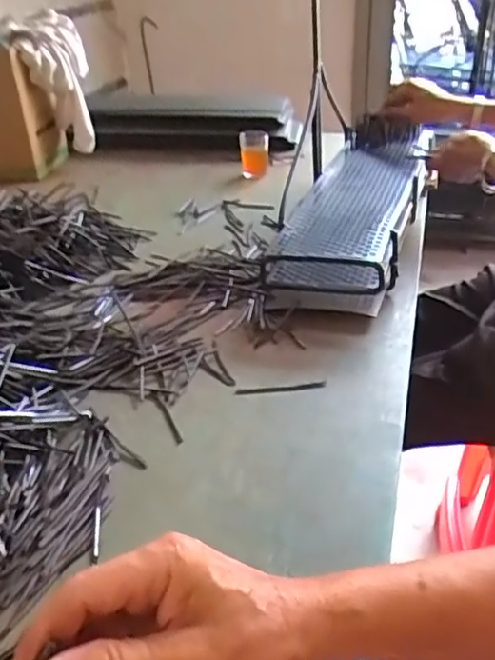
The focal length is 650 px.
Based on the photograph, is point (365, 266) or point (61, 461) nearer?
point (61, 461)

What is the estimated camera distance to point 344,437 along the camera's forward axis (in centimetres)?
62.7

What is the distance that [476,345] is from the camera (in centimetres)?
83.1

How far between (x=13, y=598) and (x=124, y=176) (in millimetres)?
1095

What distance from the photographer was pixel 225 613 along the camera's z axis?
26.6 centimetres

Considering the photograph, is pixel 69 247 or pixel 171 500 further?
pixel 69 247

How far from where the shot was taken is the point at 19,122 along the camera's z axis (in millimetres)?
1348

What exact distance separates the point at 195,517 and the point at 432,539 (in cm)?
89.9

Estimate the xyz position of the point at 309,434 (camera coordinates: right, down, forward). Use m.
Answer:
(0.061, 0.103, 0.633)

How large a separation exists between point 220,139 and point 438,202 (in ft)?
3.843

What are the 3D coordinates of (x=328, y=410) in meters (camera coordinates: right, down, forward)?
(0.083, 0.082, 0.660)

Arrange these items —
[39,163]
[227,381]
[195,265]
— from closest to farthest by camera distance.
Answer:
1. [227,381]
2. [195,265]
3. [39,163]

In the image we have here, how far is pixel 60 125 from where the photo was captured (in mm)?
1455

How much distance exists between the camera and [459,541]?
3.959 feet

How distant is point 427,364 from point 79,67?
944mm

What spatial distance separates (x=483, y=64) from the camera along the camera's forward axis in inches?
97.88

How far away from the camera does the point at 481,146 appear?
3.036 feet

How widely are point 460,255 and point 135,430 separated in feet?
6.682

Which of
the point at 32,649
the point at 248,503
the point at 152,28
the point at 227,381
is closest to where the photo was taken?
the point at 32,649

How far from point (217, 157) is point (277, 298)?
0.718 meters

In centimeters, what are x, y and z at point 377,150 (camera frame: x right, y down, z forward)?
(24.2, -33.3, 123.1)

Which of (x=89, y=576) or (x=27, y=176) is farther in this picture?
(x=27, y=176)

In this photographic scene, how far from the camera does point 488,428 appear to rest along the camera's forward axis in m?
0.816
